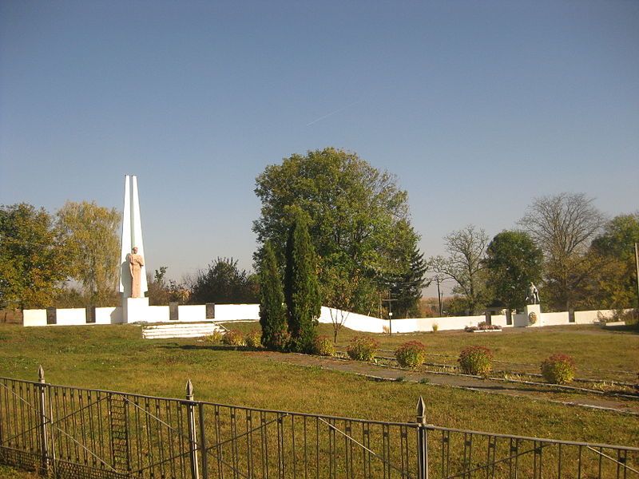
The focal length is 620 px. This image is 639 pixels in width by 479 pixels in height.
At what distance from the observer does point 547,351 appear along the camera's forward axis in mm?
25578

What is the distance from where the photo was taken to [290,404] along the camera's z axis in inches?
444

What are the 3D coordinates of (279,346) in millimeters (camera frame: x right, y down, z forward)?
(-1398, 3799, 21922)

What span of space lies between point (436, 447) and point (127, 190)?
34521 millimetres

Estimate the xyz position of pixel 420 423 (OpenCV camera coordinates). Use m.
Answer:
(0.76, 1.39, 4.66)

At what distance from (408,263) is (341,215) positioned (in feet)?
34.9

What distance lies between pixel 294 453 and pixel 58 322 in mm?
35076

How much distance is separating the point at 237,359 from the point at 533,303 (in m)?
41.5

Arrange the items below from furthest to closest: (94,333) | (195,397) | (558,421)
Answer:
1. (94,333)
2. (195,397)
3. (558,421)

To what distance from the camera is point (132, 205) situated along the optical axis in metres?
39.7

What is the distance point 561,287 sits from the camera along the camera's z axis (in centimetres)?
6347

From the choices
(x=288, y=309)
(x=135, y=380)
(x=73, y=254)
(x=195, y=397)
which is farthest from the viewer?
(x=73, y=254)

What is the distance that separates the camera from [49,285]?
4184 centimetres

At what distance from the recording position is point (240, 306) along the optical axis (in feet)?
136

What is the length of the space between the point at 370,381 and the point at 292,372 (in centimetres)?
246

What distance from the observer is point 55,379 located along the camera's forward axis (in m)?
14.5

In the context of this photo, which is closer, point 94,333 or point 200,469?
point 200,469

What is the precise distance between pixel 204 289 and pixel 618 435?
50367mm

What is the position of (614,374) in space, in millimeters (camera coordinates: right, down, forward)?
(8154, 3740, 17125)

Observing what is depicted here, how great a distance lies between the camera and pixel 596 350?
2609 cm

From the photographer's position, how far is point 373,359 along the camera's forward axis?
18.9 m

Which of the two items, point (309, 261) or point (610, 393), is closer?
point (610, 393)

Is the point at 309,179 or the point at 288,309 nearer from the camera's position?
the point at 288,309
